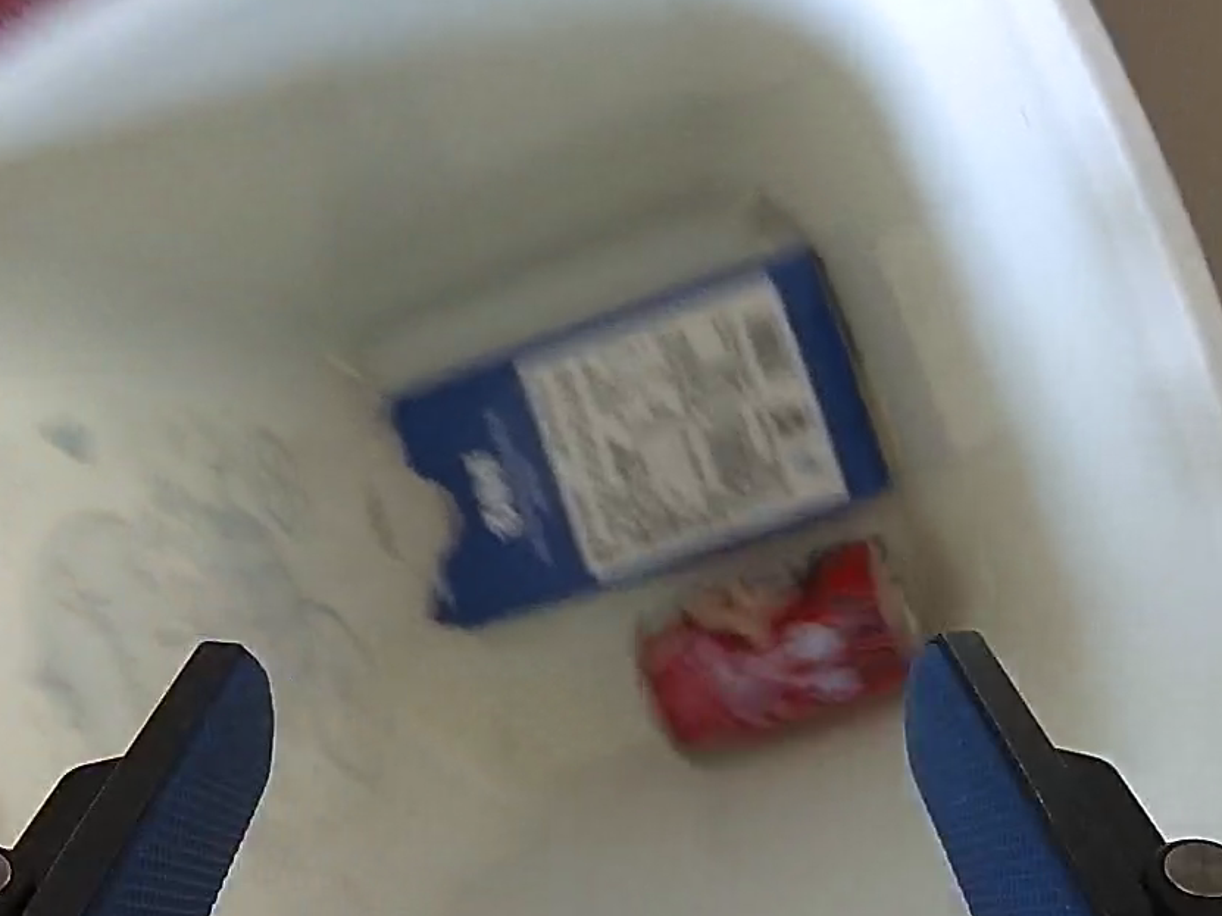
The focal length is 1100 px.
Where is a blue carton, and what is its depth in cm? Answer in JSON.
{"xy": [655, 435], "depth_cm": 37.9}
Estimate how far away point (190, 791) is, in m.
0.08
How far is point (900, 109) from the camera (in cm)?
20.7
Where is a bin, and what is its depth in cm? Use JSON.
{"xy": [1109, 185], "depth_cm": 14.2}
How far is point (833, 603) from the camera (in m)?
0.35
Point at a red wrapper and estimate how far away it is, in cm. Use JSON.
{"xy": [774, 643], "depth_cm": 34.9}
